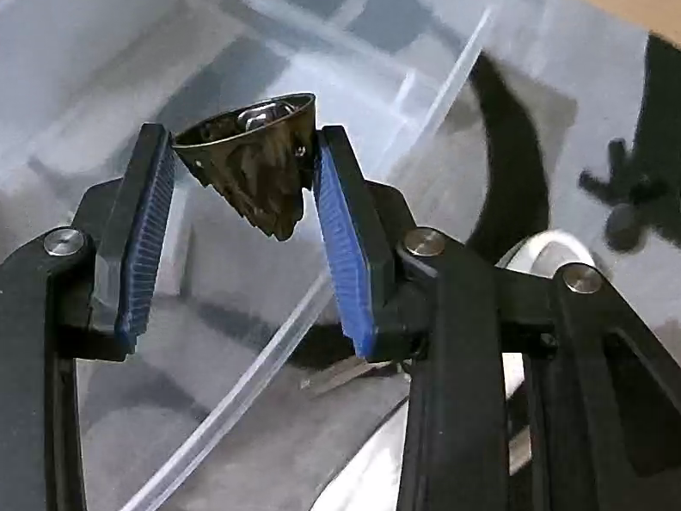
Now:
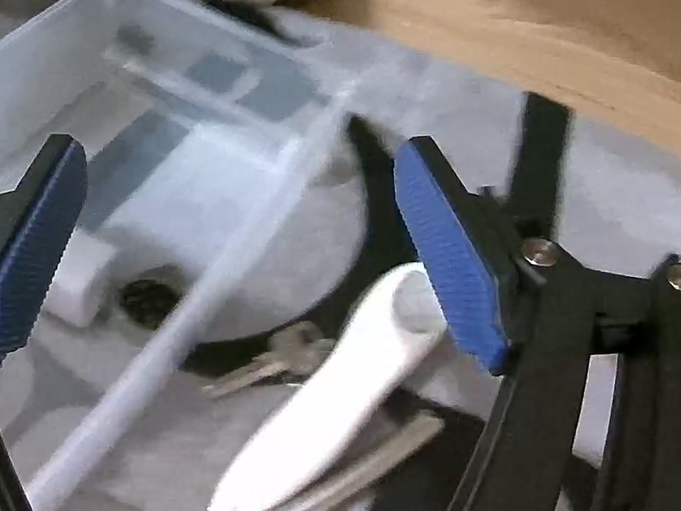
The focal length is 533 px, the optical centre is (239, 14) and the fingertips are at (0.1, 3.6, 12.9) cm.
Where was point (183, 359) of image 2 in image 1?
[293, 349]
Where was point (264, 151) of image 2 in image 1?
[378, 88]
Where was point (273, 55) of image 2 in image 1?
out of view
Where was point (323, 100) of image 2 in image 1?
[440, 29]
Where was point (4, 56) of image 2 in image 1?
out of view
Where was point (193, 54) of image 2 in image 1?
out of view
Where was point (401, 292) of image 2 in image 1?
[538, 264]
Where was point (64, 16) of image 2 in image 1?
out of view
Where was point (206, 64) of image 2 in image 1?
out of view
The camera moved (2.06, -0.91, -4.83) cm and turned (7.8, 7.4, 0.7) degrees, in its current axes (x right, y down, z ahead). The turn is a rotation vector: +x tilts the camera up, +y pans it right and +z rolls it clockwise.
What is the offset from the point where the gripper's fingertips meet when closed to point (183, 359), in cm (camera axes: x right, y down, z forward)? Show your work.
Match in image 1: (293, 349)
Lens distortion: too large to triangulate
Depth by eye ≈ 20.2 cm
Right of the camera ≈ -2.5 cm
Down from the camera ≈ 15.5 cm
Offset = (right, down, depth) - fingertips = (-2.5, 15.5, 20.2) - (0.1, 3.6, 12.9) = (-2.6, 11.9, 7.3) cm
Would the fingertips close on that exact spot? no
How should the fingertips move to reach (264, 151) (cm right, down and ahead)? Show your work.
Match in image 1: (378, 88)
Lens distortion: small
Without the rotation = (378, 88) rotated by (-7.8, -7.4, -0.7) degrees = (311, 160)
Shift in x = 311 - 264 = 47 px
Pixels from centre = 311 - 239 = 72 px
Depth = (focal length · move right - pixels from centre · move ahead) / shift = (533 · 2.06 - 72 · (-4.83)) / 47 = (1097.98 - (-347.76)) / 47 = 1445.74 / 47 = 30.8 cm
Right of the camera ≈ 1.5 cm
Down from the camera ≈ 8.1 cm
Offset = (right, down, depth) - fingertips = (1.5, 8.1, 30.8) - (0.1, 3.6, 12.9) = (1.4, 4.5, 17.9) cm
Would the fingertips close on that exact spot? no
